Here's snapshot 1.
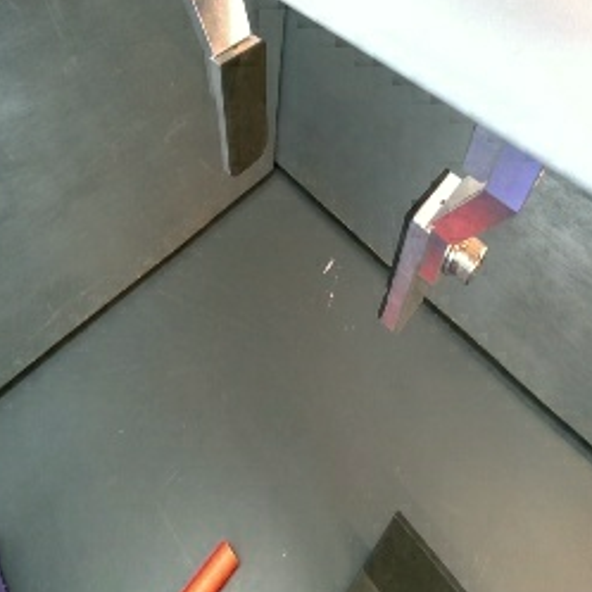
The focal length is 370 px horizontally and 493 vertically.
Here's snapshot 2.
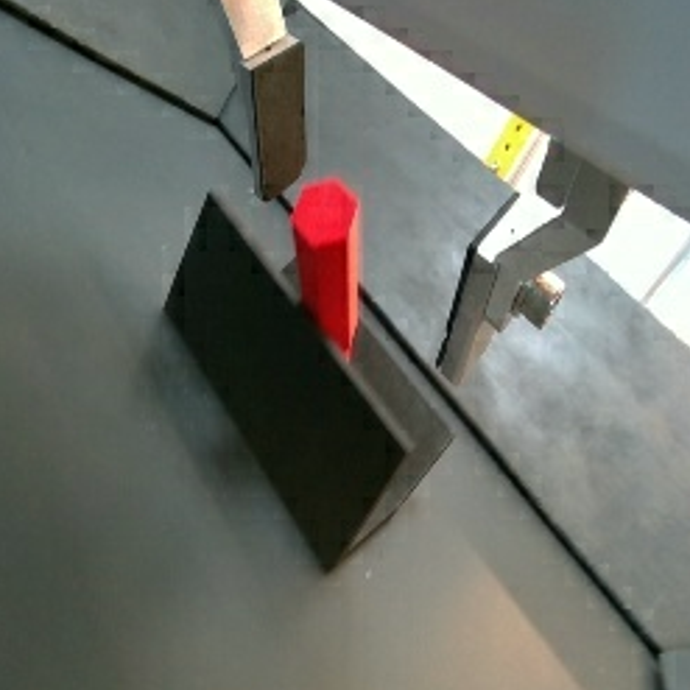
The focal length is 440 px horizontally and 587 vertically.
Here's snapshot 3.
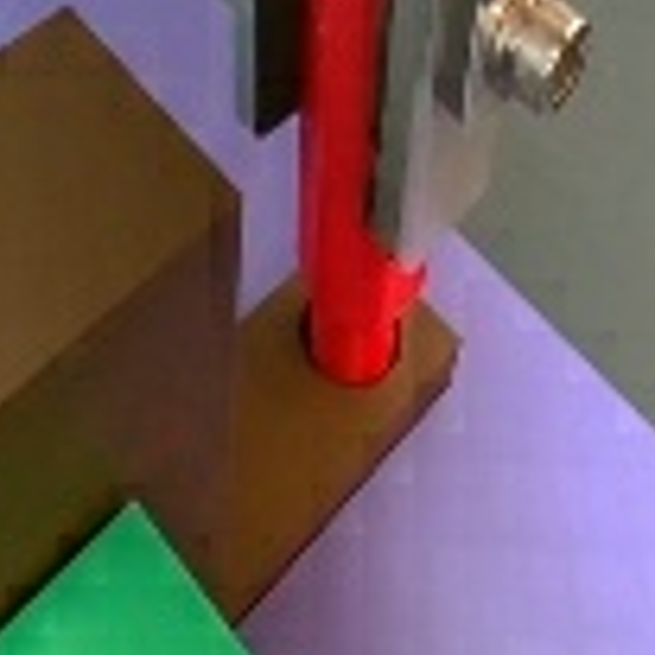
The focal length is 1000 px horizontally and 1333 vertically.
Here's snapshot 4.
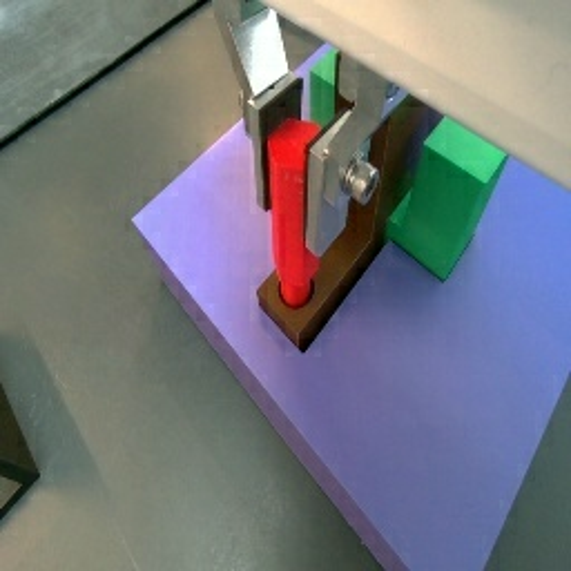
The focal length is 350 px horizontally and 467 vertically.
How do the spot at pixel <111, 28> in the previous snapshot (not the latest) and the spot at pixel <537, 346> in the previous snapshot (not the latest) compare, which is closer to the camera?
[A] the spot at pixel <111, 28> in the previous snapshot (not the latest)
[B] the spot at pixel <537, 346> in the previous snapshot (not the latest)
B
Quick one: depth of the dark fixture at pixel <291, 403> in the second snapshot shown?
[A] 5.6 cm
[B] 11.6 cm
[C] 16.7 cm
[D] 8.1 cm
C
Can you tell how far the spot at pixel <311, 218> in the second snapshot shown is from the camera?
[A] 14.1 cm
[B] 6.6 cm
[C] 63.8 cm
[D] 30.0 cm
A
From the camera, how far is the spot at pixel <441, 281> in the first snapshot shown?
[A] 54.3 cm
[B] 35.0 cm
B
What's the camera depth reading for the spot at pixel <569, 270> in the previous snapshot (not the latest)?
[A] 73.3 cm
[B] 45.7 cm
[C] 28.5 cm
C
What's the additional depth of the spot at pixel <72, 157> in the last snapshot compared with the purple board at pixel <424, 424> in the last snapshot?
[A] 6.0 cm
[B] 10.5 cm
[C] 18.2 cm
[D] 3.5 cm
C
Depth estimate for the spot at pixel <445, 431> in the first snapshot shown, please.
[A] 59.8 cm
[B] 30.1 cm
B
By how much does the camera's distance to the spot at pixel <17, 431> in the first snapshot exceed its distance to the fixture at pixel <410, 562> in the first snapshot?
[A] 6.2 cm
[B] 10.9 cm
A
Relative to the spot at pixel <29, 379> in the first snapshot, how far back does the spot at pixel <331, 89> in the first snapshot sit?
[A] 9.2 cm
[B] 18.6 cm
A
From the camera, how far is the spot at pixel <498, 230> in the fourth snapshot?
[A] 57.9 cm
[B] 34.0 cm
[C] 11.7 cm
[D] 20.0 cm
D
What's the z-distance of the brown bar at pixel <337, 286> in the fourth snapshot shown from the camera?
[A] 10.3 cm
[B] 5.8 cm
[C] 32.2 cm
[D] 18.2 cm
D
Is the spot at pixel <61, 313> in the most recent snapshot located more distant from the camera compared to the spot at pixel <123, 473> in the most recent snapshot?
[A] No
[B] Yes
B
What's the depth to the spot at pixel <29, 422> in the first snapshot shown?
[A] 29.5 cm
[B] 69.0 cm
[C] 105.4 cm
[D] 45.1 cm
A
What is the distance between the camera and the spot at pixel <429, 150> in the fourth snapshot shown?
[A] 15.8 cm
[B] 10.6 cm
A
